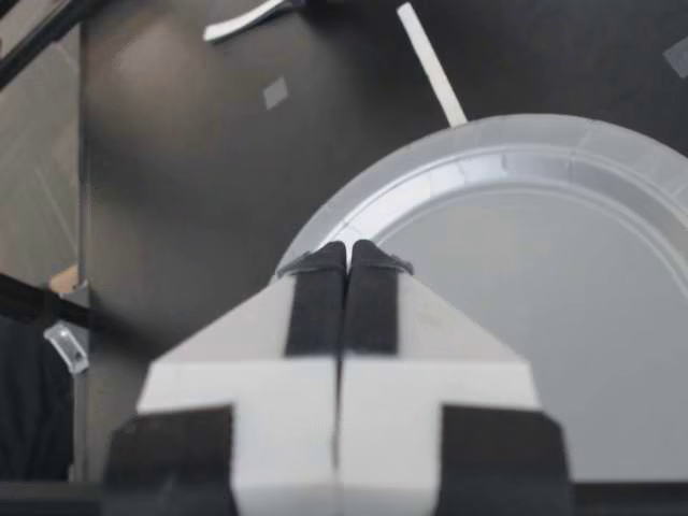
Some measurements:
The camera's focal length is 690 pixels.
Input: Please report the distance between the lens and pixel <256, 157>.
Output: Approx. 477 millimetres.
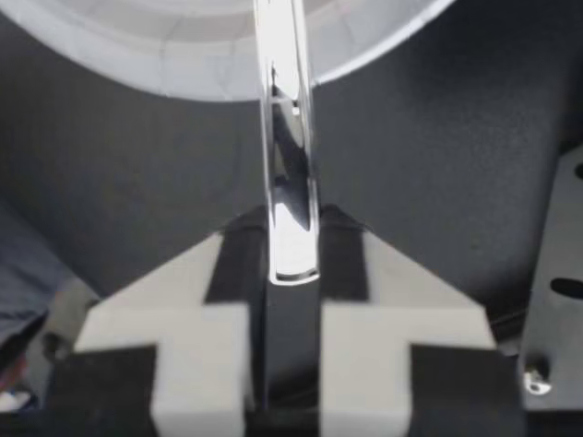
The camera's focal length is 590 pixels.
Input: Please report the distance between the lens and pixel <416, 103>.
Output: Approx. 187 millimetres.
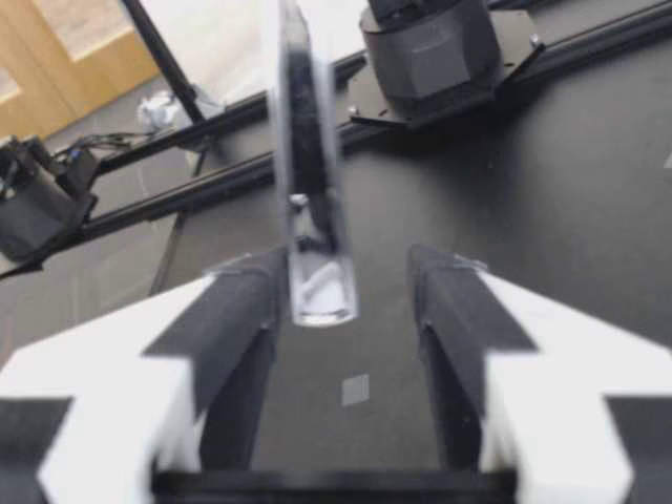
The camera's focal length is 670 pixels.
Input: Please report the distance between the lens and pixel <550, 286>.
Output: Approx. 450 millimetres.
